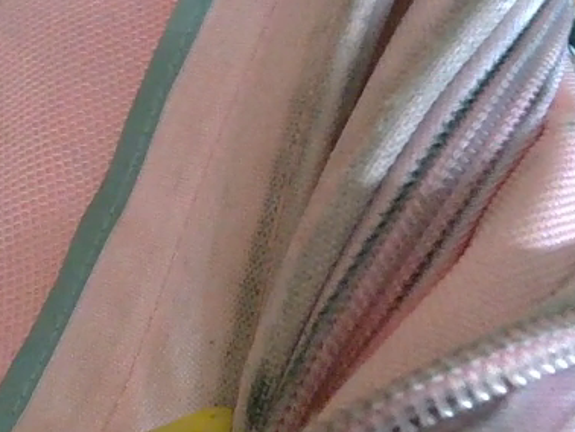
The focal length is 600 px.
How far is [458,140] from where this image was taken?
0.274ft

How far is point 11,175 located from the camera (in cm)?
14.1

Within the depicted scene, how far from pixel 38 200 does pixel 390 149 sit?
0.305 ft

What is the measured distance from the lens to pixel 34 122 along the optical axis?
14.5cm

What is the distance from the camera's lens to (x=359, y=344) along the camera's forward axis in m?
0.080

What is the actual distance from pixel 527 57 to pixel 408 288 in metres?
0.038

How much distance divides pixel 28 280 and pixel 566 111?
0.115 metres

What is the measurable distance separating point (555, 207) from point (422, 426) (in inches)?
1.36

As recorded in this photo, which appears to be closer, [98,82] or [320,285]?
[320,285]

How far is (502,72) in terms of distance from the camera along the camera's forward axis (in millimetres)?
88

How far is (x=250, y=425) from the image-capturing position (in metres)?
0.077

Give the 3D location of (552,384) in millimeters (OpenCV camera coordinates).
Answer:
(27, 17, 63)

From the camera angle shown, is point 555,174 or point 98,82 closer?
point 555,174

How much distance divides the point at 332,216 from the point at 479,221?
0.019 metres

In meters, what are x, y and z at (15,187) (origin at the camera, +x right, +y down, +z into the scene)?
(-0.066, -0.007, 0.140)

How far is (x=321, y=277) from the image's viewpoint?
0.268ft

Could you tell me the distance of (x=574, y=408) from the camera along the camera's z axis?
63mm

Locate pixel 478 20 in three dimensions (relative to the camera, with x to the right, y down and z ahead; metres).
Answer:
(0.027, -0.028, 0.089)

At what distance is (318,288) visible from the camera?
0.081m

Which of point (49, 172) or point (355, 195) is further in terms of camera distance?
point (49, 172)

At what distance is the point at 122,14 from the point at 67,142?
0.124 feet
